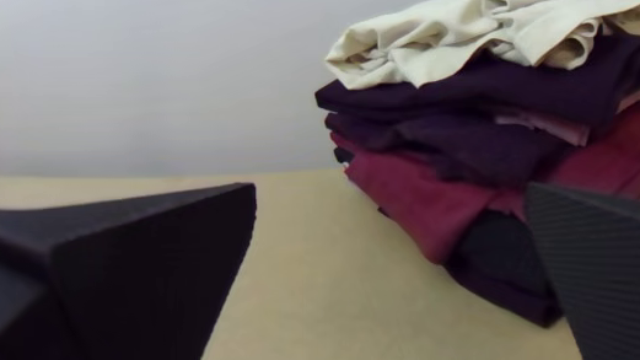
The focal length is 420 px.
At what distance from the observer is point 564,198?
79 mm

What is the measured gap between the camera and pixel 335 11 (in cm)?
56.7

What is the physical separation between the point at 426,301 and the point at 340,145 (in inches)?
8.28

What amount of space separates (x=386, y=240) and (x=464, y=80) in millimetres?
176

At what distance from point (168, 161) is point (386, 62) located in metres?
0.481

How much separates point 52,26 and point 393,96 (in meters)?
0.710

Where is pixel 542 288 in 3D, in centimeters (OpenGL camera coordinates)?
(13.2, -7.3, -23.1)

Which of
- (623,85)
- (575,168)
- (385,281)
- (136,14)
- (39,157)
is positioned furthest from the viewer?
(39,157)

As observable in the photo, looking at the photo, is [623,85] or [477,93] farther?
[477,93]

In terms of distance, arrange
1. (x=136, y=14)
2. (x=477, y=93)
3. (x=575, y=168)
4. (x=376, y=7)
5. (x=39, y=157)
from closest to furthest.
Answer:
(x=575, y=168) → (x=477, y=93) → (x=376, y=7) → (x=136, y=14) → (x=39, y=157)

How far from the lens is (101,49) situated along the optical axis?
2.186 feet

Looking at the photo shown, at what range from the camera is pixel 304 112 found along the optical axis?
0.633 metres

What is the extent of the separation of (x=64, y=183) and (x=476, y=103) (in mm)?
718

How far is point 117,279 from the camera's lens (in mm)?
62

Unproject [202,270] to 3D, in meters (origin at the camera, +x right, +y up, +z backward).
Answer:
(-0.025, -0.020, -0.085)

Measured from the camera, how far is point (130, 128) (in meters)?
0.710

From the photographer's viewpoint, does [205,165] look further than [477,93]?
Yes

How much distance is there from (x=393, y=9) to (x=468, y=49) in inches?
12.54

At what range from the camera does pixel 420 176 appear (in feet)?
1.099

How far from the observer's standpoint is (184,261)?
0.260ft

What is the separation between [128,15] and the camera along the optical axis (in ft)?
2.070

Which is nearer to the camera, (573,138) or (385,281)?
(573,138)

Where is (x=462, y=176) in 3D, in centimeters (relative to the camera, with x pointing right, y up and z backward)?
(10.4, 0.1, -30.1)
